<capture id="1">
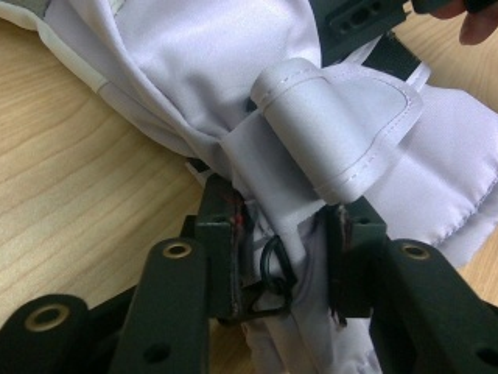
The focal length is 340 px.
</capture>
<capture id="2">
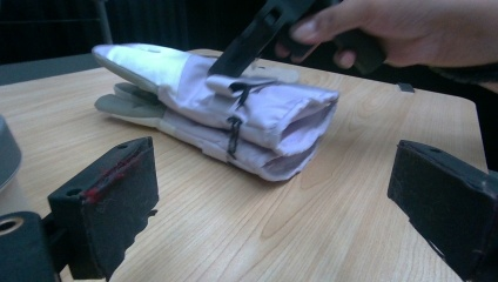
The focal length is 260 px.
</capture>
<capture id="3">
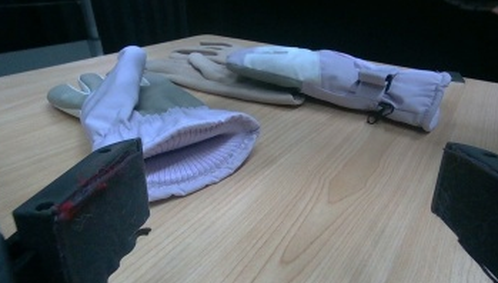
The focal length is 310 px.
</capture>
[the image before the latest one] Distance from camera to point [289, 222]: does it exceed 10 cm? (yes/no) yes
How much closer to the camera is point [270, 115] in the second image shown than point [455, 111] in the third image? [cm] 13.5 cm
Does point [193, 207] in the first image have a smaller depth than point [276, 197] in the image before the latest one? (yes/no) yes
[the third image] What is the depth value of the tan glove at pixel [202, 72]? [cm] ~42.0 cm
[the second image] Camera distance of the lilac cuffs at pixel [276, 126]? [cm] ~18.5 cm
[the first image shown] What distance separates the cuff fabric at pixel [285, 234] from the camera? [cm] ~8.4 cm
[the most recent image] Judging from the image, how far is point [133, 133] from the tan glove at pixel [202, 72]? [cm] ~22.0 cm
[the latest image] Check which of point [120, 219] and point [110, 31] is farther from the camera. point [110, 31]
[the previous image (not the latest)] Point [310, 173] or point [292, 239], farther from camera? point [310, 173]
